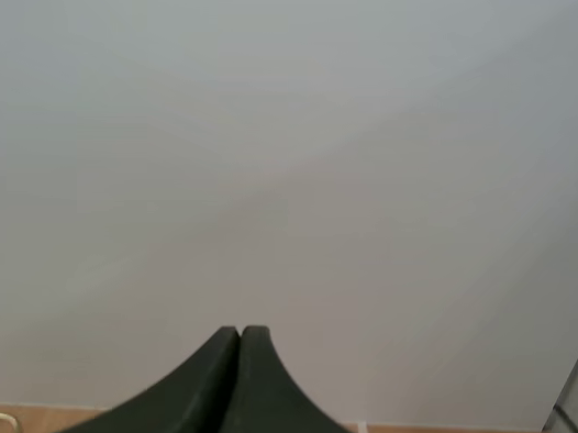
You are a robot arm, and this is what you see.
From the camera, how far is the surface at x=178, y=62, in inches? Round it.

I'd say 15 in.

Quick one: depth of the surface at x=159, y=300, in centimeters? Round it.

The camera is 48 cm from the surface at x=159, y=300.

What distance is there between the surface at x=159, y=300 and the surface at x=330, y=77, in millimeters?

Somewhere around 301 mm.

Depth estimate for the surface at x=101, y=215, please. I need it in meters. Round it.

Estimated at 0.44 m.

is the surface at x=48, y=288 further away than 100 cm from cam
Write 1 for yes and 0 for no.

0

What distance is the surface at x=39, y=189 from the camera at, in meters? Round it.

The camera is 0.43 m from the surface at x=39, y=189.

